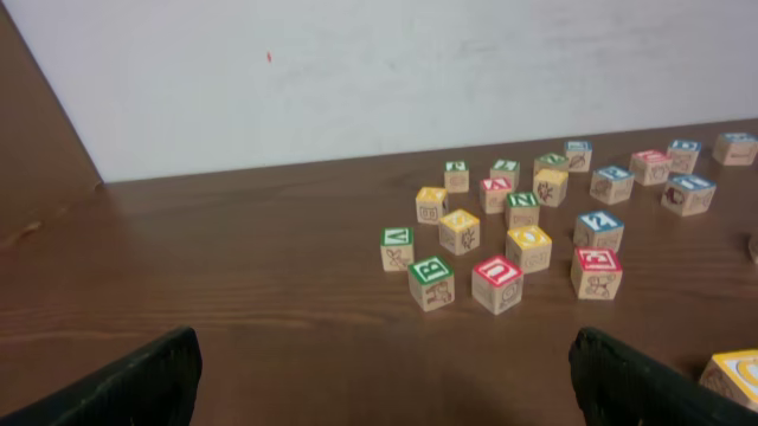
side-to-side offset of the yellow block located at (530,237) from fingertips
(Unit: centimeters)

13.3 to the right

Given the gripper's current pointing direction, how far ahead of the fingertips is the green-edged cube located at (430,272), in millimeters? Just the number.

194

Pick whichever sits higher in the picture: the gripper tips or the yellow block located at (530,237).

the yellow block located at (530,237)

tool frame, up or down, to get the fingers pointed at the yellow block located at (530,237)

down

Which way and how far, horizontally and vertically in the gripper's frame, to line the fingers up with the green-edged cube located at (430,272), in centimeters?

4.1 to the right; 11.2 down

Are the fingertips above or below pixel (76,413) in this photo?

above

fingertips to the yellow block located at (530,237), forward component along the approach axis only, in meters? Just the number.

0.229

